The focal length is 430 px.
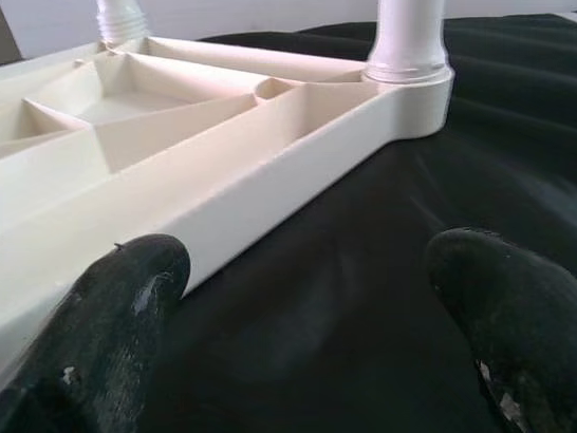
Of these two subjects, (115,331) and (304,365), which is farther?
(304,365)

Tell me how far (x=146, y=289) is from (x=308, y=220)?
126mm

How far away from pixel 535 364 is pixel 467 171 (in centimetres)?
16.8

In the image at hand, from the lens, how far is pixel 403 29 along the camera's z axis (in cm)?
22.8

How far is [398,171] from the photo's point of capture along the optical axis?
225 mm

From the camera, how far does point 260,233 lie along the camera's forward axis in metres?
0.178

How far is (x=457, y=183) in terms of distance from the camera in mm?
211

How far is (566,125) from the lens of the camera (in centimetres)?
24.9

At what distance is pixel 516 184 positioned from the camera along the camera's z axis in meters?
0.204

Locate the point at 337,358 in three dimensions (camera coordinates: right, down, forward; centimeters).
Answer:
(1.5, 4.3, 13.0)

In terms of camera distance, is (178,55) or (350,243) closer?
(350,243)

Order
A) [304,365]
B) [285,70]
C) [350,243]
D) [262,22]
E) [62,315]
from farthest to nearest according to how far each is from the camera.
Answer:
[262,22] > [285,70] > [350,243] > [304,365] > [62,315]

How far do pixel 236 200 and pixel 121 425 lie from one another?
97 millimetres

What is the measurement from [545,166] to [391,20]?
0.364ft

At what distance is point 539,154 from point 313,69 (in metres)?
0.143

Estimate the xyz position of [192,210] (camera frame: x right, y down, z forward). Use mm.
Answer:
(-31, -2, 138)

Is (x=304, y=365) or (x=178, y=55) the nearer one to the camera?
(x=304, y=365)

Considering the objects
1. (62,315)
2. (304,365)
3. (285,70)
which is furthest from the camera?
(285,70)

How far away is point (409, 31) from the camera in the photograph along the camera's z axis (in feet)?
0.745

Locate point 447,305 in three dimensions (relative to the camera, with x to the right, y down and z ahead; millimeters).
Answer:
(35, 19, 93)

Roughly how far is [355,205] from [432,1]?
0.382ft

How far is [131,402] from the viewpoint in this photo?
67mm

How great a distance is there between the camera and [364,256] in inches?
6.78
